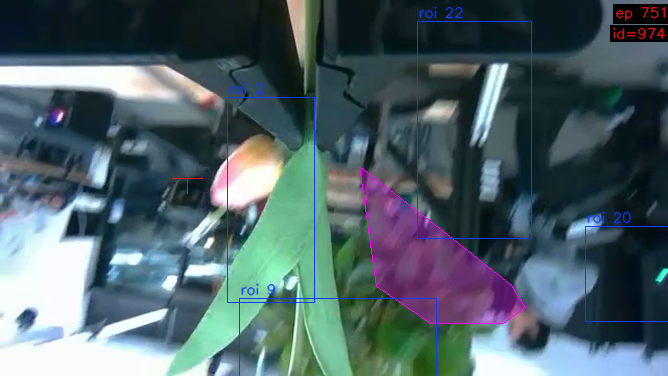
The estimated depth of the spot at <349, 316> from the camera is 27.5 cm.
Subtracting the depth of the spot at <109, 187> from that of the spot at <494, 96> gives -334.4 cm.
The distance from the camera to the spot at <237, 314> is 11.9 cm.
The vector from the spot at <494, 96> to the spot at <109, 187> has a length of 434.7 cm.
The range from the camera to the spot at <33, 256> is 381.5 cm.
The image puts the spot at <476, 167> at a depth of 49.1 cm.
